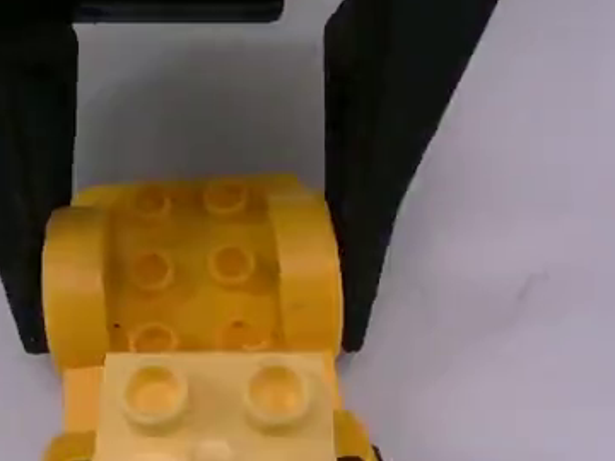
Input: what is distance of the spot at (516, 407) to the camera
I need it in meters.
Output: 0.149 m
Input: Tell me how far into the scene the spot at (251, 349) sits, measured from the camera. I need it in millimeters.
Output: 127 mm
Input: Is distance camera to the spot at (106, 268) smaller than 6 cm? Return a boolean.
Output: False
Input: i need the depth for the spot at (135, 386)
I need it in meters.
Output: 0.090 m
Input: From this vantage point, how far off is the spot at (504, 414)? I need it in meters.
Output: 0.148 m
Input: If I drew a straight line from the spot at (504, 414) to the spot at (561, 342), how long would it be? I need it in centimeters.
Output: 2.3 cm
